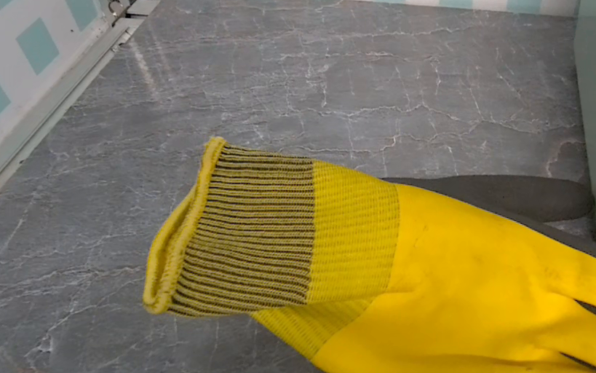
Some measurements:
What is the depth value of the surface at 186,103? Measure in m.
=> 0.346 m, roughly.
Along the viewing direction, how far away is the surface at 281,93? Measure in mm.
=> The camera is 337 mm from the surface at 281,93.
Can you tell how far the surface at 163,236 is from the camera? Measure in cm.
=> Looks like 20.4 cm.
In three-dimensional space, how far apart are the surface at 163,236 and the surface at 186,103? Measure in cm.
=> Estimated: 15.9 cm.
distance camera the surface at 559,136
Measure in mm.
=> Roughly 268 mm from the viewpoint.
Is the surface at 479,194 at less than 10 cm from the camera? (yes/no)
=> no
